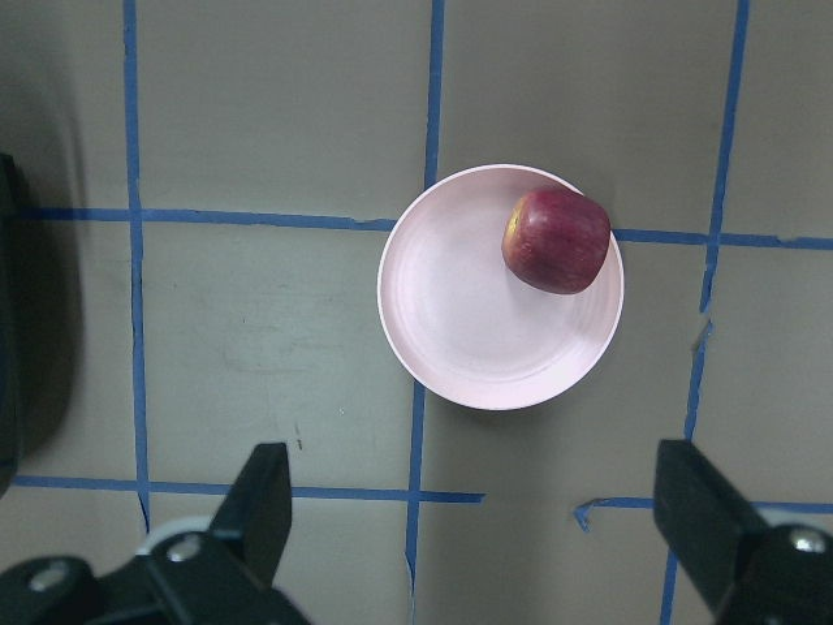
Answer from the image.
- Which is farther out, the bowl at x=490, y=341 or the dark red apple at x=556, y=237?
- Farther: the bowl
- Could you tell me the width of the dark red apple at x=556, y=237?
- Probably around 7.5 centimeters.
